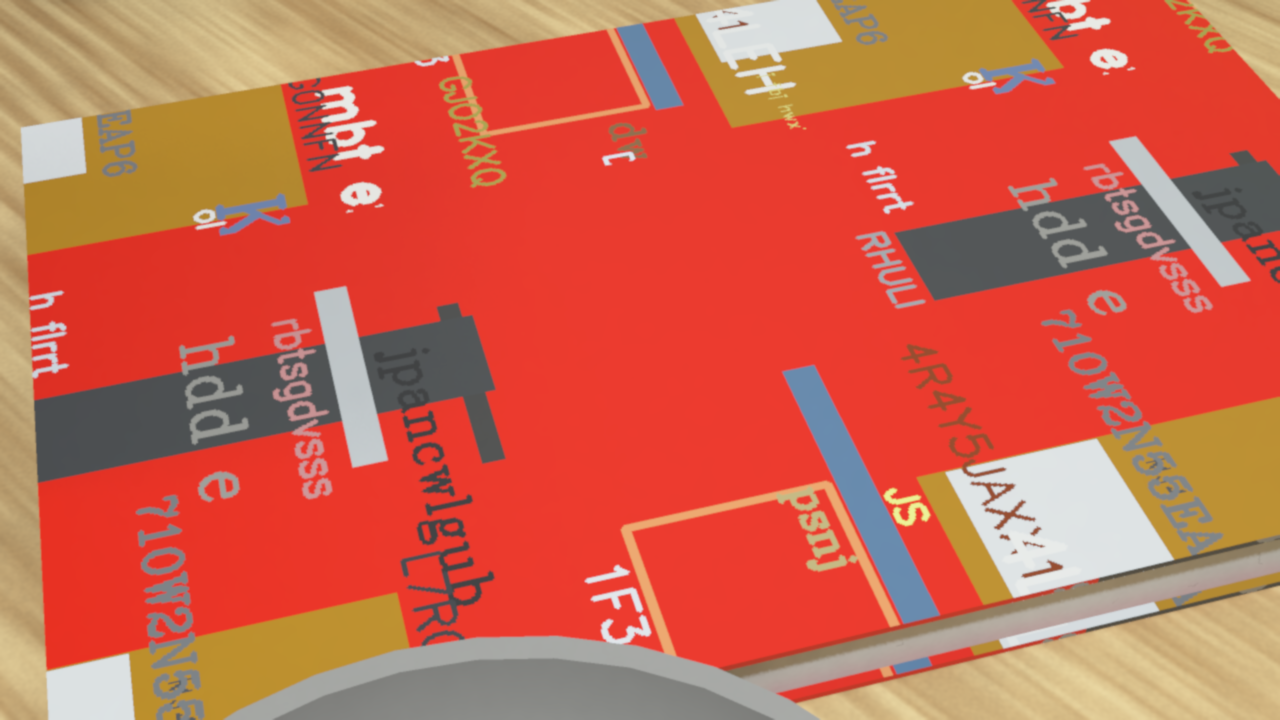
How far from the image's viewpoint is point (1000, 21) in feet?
1.055

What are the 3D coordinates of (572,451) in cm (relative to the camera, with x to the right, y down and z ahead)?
(-0.9, 1.3, 24.7)

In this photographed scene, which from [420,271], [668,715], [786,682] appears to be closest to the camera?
[668,715]

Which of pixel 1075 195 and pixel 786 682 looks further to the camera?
pixel 1075 195

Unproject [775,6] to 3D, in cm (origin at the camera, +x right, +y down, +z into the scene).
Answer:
(2.4, -6.4, 32.6)

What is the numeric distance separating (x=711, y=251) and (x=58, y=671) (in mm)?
113

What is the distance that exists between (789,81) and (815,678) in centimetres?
11.8

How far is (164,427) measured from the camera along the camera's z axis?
252 millimetres

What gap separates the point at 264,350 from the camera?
263 mm

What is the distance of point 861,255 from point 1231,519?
69 mm

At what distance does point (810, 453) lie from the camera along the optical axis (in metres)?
0.246

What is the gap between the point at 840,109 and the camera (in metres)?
0.303

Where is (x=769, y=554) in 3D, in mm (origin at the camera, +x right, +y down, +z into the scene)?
(17, 25, 233)

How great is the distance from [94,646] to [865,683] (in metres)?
0.097

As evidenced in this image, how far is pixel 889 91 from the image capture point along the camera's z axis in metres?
0.307

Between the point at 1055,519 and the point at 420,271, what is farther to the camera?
the point at 420,271

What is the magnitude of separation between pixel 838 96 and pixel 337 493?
0.380 ft

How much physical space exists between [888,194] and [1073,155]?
0.106ft

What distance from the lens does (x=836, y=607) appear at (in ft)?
0.745

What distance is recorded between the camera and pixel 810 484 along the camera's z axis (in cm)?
24.2

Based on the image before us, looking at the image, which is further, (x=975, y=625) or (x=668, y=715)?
(x=975, y=625)

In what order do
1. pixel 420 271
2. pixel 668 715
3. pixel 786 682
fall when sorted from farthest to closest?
1. pixel 420 271
2. pixel 786 682
3. pixel 668 715

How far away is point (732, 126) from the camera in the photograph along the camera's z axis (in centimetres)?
30.0
